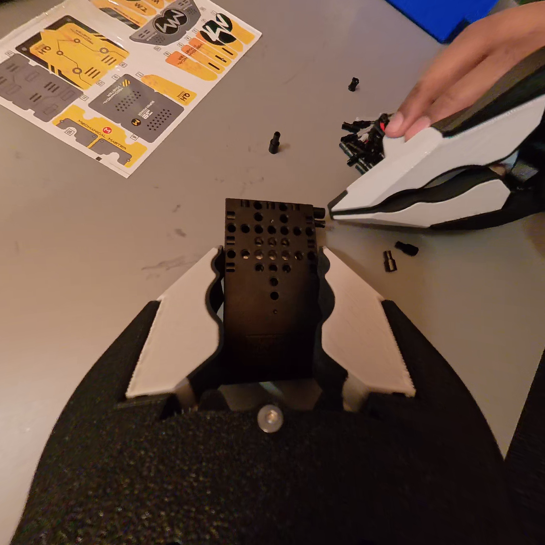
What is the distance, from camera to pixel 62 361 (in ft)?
0.40

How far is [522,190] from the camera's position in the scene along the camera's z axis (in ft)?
0.44

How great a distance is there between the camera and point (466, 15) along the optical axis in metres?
0.24

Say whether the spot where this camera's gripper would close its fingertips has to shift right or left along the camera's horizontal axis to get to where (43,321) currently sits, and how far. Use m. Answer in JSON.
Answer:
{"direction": "left", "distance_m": 0.125}

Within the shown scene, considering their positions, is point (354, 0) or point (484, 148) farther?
point (354, 0)

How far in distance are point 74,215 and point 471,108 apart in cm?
22.2

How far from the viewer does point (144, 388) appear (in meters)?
0.06

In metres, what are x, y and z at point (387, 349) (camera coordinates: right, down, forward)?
(0.036, 0.024, 0.072)

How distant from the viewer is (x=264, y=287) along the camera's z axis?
128mm

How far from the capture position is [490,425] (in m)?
0.16

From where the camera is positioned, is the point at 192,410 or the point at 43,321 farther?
the point at 43,321

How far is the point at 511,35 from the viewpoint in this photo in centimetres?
11.2

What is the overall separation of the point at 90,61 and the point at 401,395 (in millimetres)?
278

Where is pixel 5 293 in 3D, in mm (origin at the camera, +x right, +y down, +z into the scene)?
(-145, 11, 124)

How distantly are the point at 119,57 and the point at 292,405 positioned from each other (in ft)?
0.93

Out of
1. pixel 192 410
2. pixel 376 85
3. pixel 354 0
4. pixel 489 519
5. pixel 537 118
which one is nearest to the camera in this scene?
pixel 489 519

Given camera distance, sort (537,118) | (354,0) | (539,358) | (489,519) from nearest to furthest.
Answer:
(489,519) → (537,118) → (539,358) → (354,0)

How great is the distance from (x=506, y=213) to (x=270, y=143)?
0.540 ft

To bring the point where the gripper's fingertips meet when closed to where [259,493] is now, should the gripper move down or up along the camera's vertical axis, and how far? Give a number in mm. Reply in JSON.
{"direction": "down", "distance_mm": 54}

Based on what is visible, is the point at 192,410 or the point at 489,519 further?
the point at 192,410

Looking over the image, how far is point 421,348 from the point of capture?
73 millimetres

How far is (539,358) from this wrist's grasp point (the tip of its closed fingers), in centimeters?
23.3

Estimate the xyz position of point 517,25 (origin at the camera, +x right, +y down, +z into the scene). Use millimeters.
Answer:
(120, -120, 112)

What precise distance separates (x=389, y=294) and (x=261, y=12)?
29.1cm

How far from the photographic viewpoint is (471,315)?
182 millimetres

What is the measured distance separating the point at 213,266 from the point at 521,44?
0.18 m

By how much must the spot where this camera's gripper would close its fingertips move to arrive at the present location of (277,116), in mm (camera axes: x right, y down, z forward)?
(4, -118, 42)
